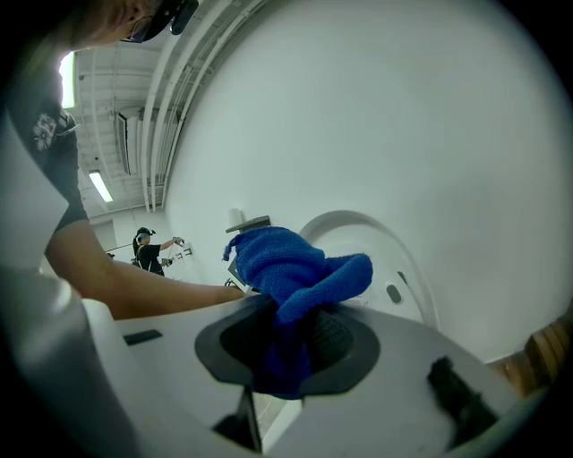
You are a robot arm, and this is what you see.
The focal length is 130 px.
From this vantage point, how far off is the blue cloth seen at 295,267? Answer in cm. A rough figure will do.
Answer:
10 cm
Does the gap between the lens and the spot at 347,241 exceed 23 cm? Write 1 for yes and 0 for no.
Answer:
1
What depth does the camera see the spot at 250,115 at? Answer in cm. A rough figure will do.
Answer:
60 cm
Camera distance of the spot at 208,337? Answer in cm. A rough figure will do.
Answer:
4 cm
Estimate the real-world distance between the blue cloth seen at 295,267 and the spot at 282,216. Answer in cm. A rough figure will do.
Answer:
51 cm
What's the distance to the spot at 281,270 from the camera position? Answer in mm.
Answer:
96 mm
